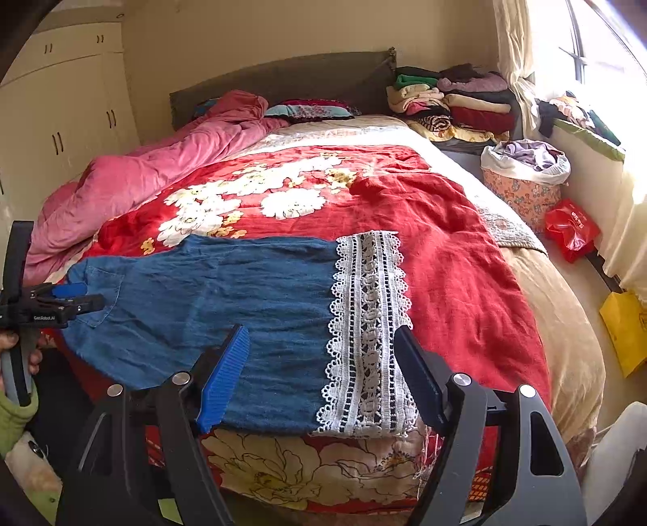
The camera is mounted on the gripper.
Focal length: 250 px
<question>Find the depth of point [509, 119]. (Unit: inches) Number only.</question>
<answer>43.2</answer>
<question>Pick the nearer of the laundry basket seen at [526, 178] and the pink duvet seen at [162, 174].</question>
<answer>pink duvet</answer>
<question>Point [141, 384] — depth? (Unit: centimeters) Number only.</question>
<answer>16.8</answer>
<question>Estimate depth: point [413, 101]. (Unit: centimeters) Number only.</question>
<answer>130.9</answer>
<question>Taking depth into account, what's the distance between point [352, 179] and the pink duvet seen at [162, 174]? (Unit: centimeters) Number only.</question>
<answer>63.5</answer>
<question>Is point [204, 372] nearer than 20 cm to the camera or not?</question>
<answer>yes</answer>
